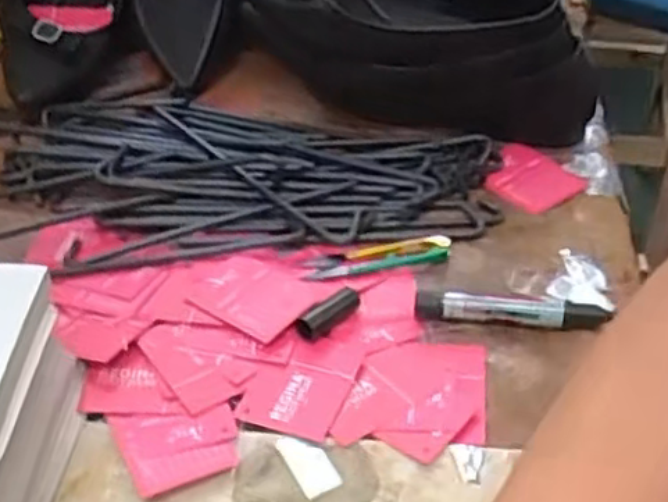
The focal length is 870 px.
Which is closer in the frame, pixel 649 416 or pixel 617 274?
pixel 649 416

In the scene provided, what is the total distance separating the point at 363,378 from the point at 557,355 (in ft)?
0.387

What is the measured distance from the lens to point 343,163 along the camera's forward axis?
65.0 centimetres

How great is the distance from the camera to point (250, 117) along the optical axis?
2.372 feet

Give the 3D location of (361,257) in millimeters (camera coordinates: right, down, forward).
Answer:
(18, 5, 580)

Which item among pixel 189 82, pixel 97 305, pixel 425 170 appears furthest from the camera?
pixel 189 82

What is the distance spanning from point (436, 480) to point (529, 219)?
0.763 ft

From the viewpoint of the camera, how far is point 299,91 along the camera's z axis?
0.716 meters

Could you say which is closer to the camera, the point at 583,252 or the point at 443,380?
the point at 443,380

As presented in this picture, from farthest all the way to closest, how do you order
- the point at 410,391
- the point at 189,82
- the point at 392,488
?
the point at 189,82, the point at 410,391, the point at 392,488

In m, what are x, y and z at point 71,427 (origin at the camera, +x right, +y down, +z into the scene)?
(-0.146, 0.098, 0.478)

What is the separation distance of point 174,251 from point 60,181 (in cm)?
12.0

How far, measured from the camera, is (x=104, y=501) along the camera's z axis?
1.463ft

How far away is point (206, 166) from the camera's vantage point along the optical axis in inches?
24.85

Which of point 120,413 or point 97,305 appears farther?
point 97,305

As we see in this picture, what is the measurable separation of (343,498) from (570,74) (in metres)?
0.392

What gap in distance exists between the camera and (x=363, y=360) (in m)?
0.519

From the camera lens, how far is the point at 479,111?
0.705 m

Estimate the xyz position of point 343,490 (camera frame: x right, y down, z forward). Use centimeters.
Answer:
(0.5, 12.5, 44.8)

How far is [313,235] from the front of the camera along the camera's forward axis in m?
0.589

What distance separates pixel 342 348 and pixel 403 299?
56 millimetres

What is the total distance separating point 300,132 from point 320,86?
1.54 inches

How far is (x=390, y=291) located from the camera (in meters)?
0.557
